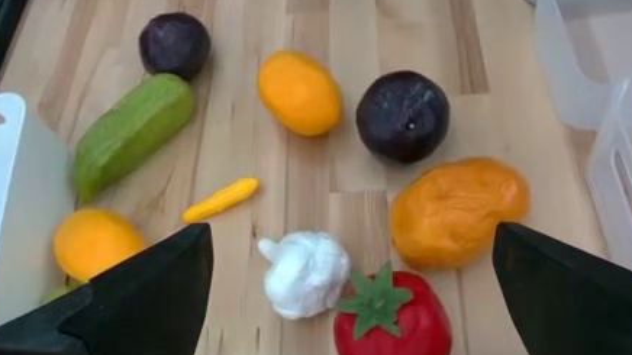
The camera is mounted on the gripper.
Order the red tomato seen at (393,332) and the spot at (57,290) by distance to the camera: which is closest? the red tomato seen at (393,332)
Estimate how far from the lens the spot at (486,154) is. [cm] about 35.7 cm
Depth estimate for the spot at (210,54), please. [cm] about 45.3 cm
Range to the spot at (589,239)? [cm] about 31.7 cm
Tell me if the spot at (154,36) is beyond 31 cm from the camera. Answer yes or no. yes
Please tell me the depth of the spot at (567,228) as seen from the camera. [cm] about 32.3 cm
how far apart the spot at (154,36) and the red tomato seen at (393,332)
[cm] about 31.4 cm
